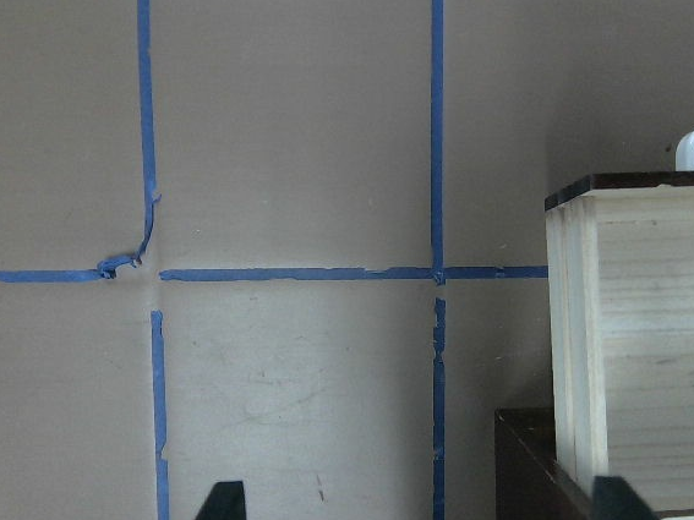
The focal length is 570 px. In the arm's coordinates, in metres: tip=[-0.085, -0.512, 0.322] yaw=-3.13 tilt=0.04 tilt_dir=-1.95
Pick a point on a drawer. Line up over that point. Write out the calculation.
Drawer: pixel (660, 351)
Spot straight below the gripper: (380, 330)
Offset right in the picture ≈ 0.183 m
Offset up in the picture ≈ -0.001 m
Picture right, in the arm's axes = (cos(yaw), sin(yaw)) = (cos(-3.13), sin(-3.13)) = (-1.000, -0.012)
Picture up, in the arm's axes = (-sin(yaw), cos(yaw)) = (0.012, -1.000)
Move = offset right · picture right + offset up · picture up = 0.183 · (-1.000, -0.012) + (-0.001) · (0.012, -1.000) = (-0.183, -0.001) m
Goal = tip + move = (-0.085, -0.512) + (-0.183, -0.001) = (-0.268, -0.513) m
Distance to move = √((-0.183)² + (-0.001)²) = 0.183 m
Lined up before the move (within 0.02 m)? 0.183 ≥ 0.02, so no
